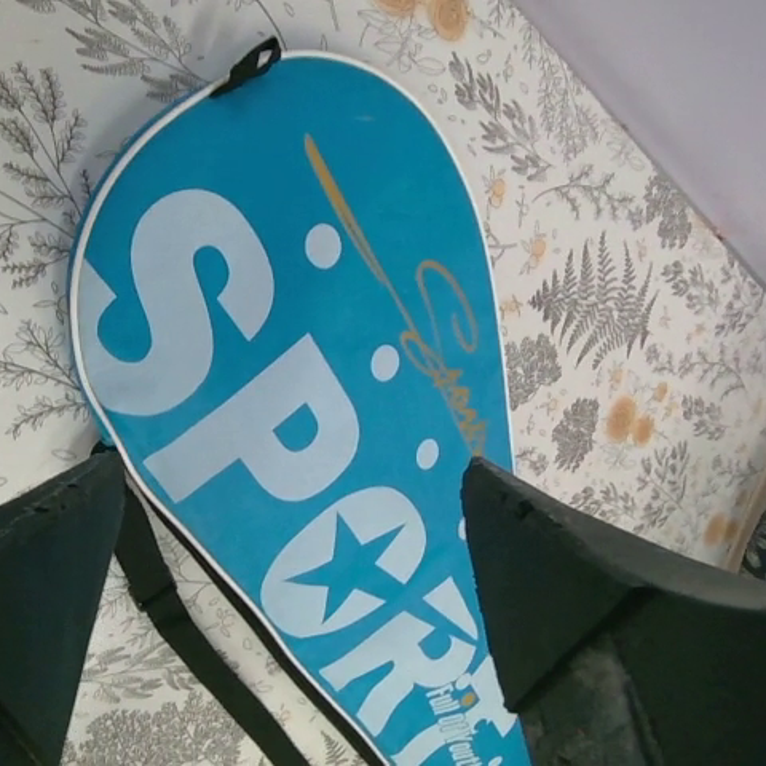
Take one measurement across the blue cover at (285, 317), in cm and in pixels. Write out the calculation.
Real size ≈ 34.3 cm
Edge pixels: (266, 76), (316, 685)
Apparent size = √((316 - 266)² + (685 - 76)²) = 611 px
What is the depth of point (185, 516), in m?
0.302
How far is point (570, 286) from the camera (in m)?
0.448
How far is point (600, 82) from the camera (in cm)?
41.1
